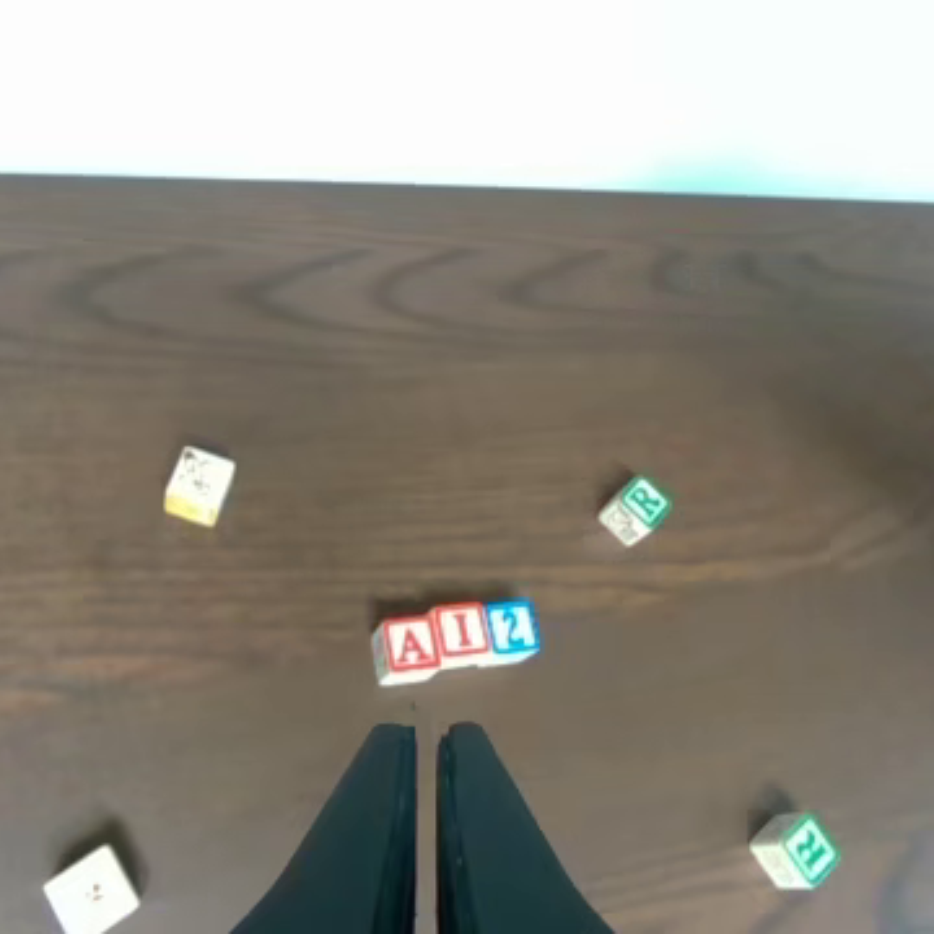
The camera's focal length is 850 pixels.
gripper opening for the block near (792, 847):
3.8 cm.
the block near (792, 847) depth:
47.1 cm.
